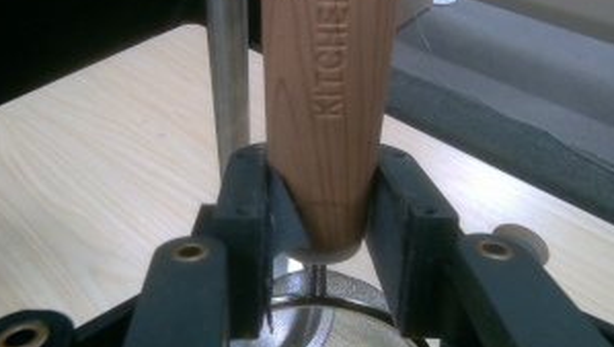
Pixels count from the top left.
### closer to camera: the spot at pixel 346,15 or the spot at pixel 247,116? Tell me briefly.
That would be the spot at pixel 346,15.

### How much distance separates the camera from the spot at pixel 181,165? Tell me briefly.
Its depth is about 46.1 cm.

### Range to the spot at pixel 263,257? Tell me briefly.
I'd say 7.7 cm.

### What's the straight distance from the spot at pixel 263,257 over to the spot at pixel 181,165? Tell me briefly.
Straight line: 40.4 cm.

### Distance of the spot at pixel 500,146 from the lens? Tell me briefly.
That's 190.7 cm.

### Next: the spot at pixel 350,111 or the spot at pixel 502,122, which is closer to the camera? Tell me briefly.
The spot at pixel 350,111.

